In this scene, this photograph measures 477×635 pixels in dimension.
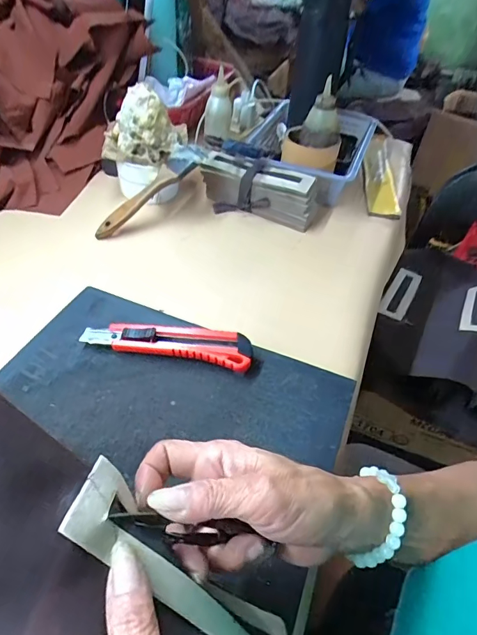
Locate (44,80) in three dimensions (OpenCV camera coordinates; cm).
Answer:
(-28.5, -34.9, 61.1)

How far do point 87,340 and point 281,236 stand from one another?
0.979 feet

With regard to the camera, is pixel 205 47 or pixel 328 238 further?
pixel 205 47

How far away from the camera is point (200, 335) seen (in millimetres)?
385

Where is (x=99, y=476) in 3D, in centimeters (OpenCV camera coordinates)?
(-6.4, 7.4, 19.2)

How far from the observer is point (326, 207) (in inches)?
24.45

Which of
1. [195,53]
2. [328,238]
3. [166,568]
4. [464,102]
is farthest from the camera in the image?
[464,102]

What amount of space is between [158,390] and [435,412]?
408mm

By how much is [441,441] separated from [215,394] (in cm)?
52.4

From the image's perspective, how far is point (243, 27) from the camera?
4.681 feet

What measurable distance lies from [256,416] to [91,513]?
191 millimetres

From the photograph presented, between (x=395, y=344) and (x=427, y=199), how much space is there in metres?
1.22

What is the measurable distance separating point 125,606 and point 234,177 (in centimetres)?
51.9

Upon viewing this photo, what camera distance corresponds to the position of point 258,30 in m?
1.37

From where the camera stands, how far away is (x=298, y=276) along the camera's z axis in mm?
601

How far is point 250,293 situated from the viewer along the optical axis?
615 millimetres

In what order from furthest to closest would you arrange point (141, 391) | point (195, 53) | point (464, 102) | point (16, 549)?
point (464, 102) → point (195, 53) → point (141, 391) → point (16, 549)

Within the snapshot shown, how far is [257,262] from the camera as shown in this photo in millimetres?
582

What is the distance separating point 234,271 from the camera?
0.59m

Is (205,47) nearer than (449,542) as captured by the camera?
No

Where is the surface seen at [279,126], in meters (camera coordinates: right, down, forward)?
(0.067, -0.315, 0.687)

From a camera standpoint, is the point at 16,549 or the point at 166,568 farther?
the point at 166,568

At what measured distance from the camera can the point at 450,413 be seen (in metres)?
0.56
